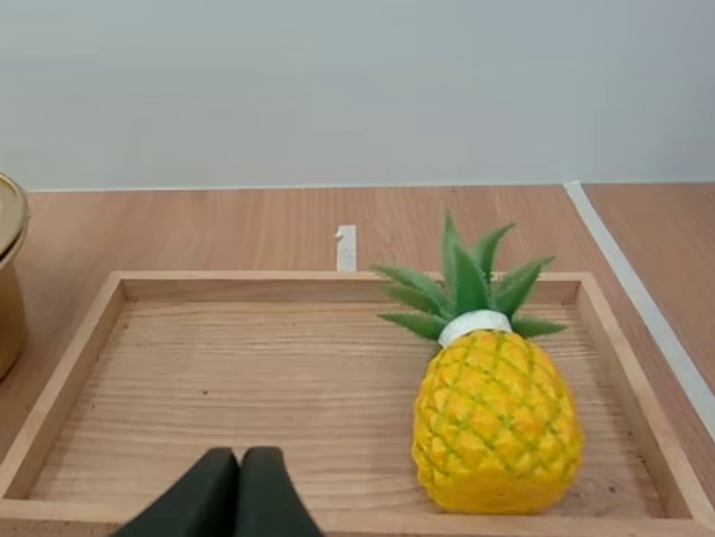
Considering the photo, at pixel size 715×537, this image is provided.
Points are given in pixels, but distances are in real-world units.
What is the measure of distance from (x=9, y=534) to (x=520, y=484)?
18.2 centimetres

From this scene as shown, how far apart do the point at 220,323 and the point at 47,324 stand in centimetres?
10.2

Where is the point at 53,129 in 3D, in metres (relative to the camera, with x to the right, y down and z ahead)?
(-0.221, -0.101, 0.455)

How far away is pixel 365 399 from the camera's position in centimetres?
28.7

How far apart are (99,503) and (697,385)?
0.270m

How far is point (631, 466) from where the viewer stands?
25.6cm

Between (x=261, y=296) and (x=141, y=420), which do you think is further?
(x=261, y=296)

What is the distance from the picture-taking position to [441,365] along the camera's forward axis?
0.232m

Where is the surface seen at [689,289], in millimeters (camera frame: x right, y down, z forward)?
(186, 12, 370)

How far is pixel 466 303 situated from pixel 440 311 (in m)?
0.021

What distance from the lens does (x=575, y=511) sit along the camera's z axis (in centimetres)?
23.9

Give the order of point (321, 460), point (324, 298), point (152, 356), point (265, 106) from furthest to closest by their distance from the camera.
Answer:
point (265, 106), point (324, 298), point (152, 356), point (321, 460)

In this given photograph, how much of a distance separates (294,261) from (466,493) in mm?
216

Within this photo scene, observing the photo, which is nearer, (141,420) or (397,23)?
(141,420)

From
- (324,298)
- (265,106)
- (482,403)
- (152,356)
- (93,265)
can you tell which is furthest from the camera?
(265,106)

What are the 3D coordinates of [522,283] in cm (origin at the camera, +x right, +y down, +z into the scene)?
(6.7, 0.6, 26.7)

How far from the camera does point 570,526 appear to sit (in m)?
0.216

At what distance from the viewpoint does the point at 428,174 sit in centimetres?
47.8

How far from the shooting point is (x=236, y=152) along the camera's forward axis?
46.7cm

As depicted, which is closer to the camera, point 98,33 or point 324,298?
point 324,298

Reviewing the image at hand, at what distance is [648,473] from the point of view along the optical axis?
0.828ft

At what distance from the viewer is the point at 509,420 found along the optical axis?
204 millimetres

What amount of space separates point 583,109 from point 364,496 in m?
0.324
